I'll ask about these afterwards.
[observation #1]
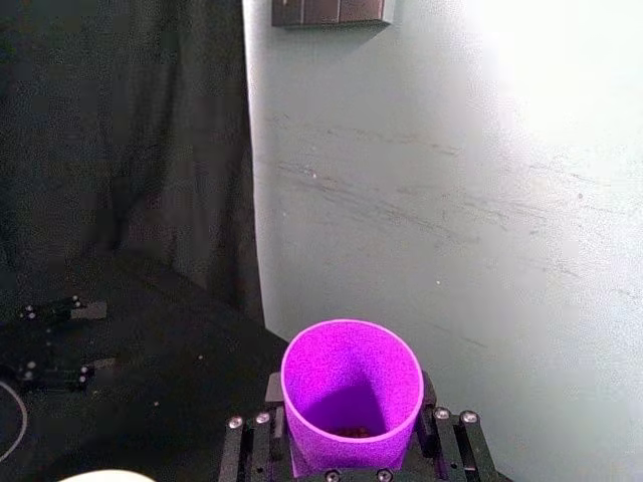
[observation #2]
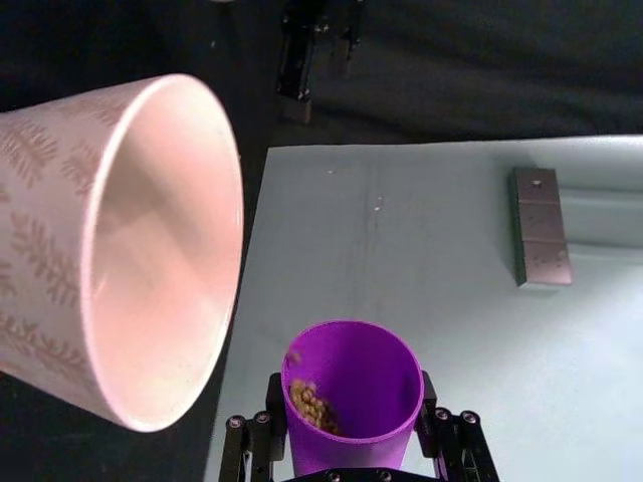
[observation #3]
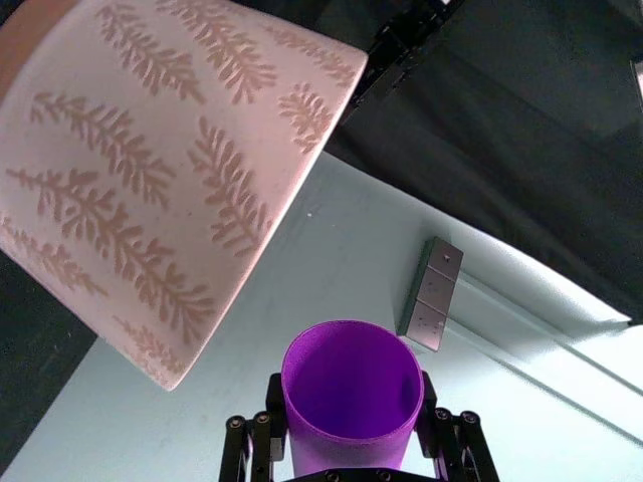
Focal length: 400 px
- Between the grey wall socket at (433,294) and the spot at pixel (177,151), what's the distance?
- 87.9 cm
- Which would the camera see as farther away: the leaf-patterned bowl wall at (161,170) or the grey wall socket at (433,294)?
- the grey wall socket
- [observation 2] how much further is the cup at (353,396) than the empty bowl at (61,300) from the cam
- 7.3 cm
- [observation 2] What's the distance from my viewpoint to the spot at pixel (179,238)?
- 21.2 cm
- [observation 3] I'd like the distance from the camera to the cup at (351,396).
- 16.4 cm
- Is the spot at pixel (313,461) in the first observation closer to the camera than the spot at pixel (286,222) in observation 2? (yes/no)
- yes
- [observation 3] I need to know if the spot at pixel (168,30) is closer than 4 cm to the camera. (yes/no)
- no
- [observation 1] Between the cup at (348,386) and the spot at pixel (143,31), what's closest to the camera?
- the cup at (348,386)
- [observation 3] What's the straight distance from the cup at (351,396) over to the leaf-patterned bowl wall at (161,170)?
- 12.3 cm
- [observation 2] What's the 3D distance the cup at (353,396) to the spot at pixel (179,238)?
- 12.1 cm
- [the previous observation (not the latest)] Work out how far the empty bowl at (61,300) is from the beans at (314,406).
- 10.6 cm
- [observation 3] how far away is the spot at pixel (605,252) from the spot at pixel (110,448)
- 115.3 cm
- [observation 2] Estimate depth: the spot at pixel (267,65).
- 53.0 cm
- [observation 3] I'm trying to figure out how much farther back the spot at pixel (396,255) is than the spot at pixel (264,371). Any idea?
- 19.2 cm
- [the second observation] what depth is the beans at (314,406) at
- 16.2 cm
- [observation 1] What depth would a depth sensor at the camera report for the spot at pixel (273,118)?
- 90.2 cm
